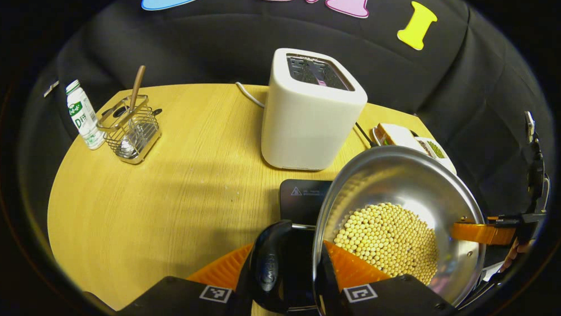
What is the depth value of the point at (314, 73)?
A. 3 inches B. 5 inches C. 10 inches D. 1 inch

C

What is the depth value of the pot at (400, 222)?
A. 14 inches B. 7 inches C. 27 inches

B

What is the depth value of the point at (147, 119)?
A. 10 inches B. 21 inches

A

